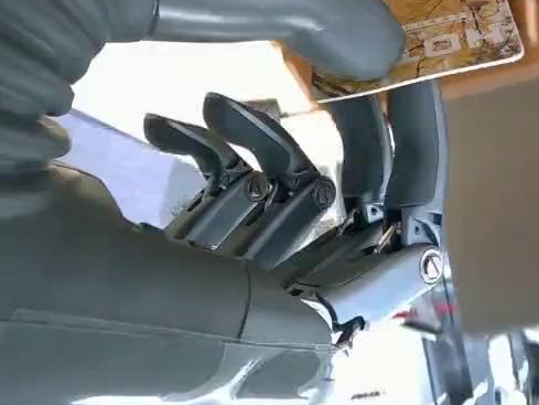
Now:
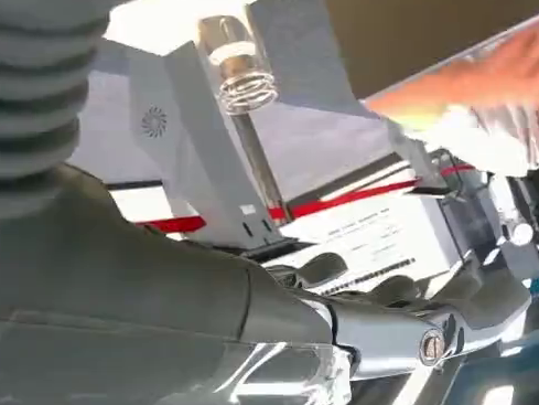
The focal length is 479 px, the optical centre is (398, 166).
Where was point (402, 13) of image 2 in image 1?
[517, 258]
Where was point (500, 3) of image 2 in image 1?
out of view
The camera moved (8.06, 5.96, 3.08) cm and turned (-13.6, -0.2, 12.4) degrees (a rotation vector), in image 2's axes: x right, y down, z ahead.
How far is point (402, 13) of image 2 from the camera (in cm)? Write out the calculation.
In image 1: (517, 258)
Lens distortion: small
With the camera's turn undone = (517, 258) rotated by (13.6, 0.2, -12.4) degrees = (522, 117)
Parallax in x = 522 - 402 = 120 px
Pixels from centre = 522 - 398 = 124 px
Depth = (focal length * move right - pixels from centre * move ahead) / parallax = (479 * 8.06 - 124 * 3.08) / 120 = (3860.74 - 381.92) / 120 = 3478.82 / 120 = 29.0 cm
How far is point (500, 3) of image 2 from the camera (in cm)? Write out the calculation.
In image 1: out of view, so can't triangulate
Depth ≈ 26.7 cm
